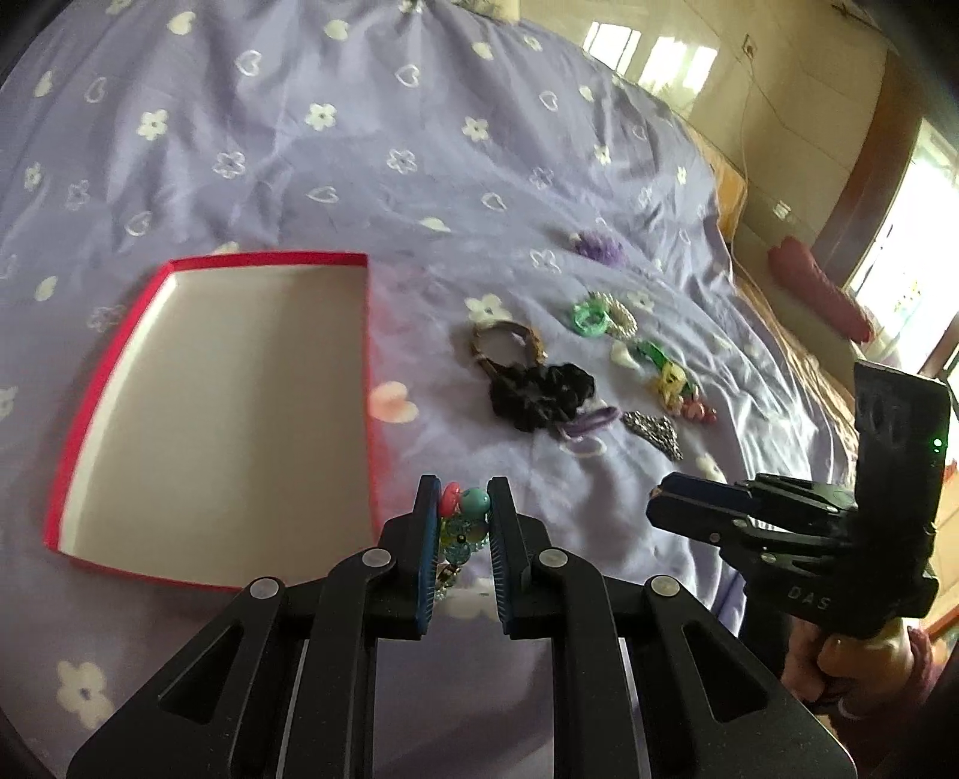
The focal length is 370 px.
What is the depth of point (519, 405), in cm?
25.6
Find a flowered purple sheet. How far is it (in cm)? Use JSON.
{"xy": [444, 141], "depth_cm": 47.5}
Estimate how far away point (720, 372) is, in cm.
40.7
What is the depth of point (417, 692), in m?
0.119
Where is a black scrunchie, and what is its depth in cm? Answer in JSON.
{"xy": [540, 396], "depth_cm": 26.5}
